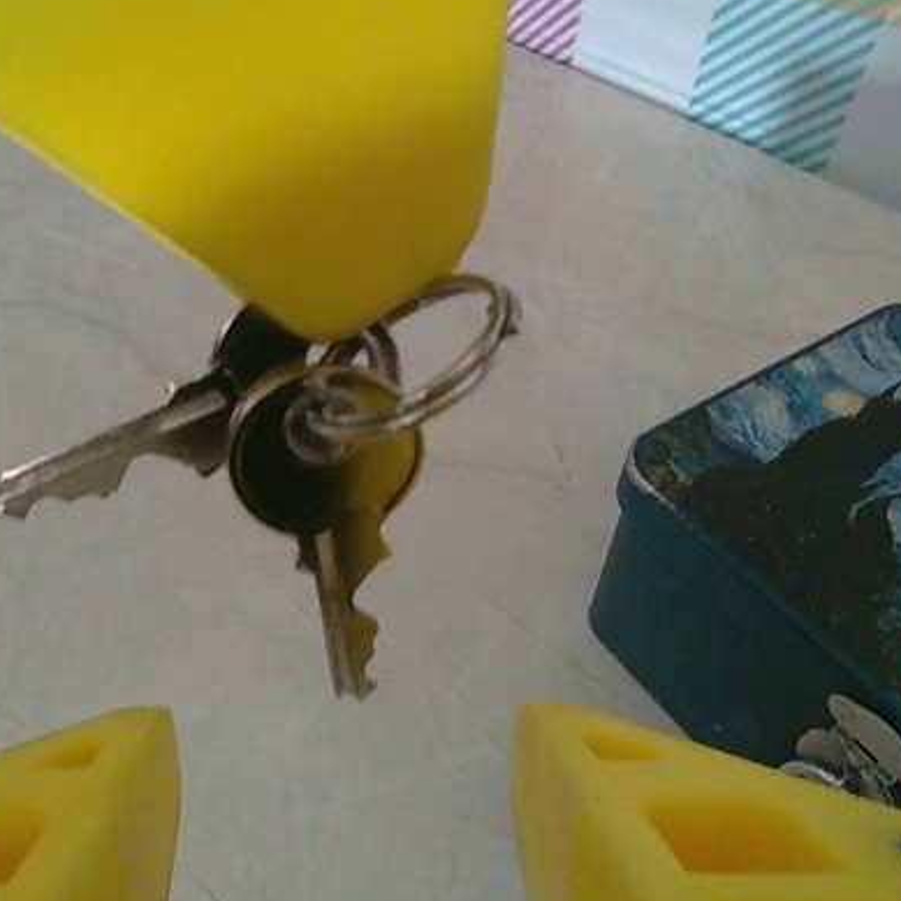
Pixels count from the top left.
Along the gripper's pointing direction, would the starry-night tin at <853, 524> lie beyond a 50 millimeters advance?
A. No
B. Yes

B

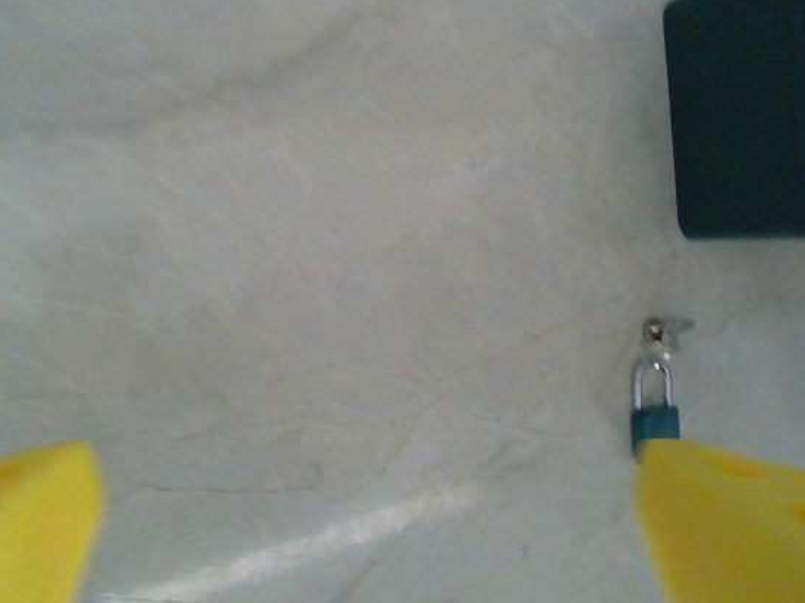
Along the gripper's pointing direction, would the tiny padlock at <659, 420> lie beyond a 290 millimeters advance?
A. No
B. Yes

A

